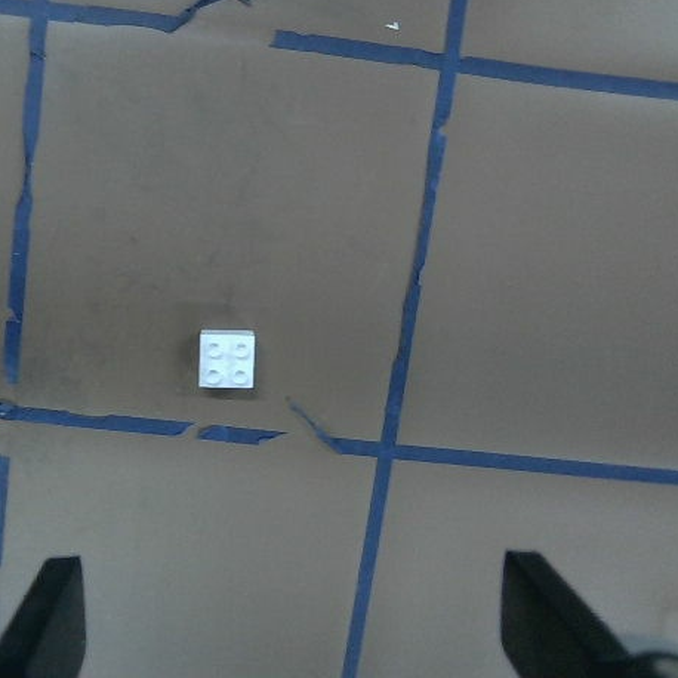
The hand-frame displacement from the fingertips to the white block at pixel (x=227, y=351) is 0.019m to the left, 0.015m up and 0.240m forward.
